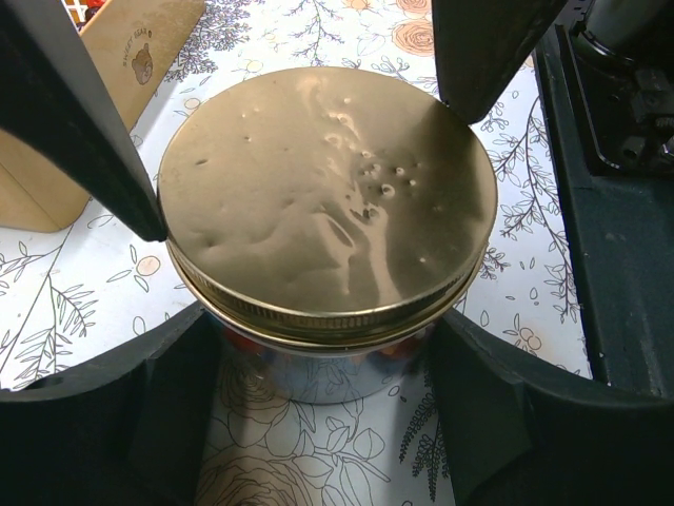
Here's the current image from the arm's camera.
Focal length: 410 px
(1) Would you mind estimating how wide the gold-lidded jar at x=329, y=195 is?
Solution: The estimated width of the gold-lidded jar at x=329, y=195 is 8 centimeters.
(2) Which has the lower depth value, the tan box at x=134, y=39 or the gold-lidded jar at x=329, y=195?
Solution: Of the tan box at x=134, y=39 and the gold-lidded jar at x=329, y=195, the camera is closer to the gold-lidded jar.
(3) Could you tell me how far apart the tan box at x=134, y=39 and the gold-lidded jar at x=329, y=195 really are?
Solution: The segment joining the tan box at x=134, y=39 and the gold-lidded jar at x=329, y=195 has a length of 16 centimeters.
